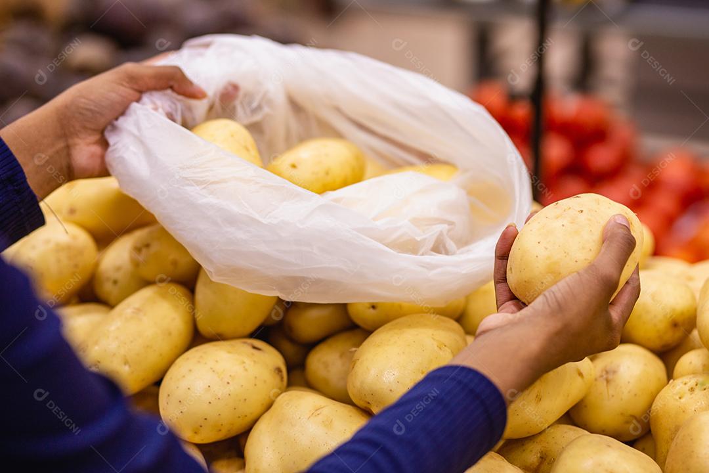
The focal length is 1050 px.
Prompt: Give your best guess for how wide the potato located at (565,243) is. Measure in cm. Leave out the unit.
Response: 7.3

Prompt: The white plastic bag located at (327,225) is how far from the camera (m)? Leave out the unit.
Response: 0.766

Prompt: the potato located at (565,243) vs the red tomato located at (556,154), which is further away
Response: red tomato

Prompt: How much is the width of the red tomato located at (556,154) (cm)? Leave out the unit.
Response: 6.2

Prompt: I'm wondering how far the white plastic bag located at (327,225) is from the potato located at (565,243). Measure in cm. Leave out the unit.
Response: 17.3

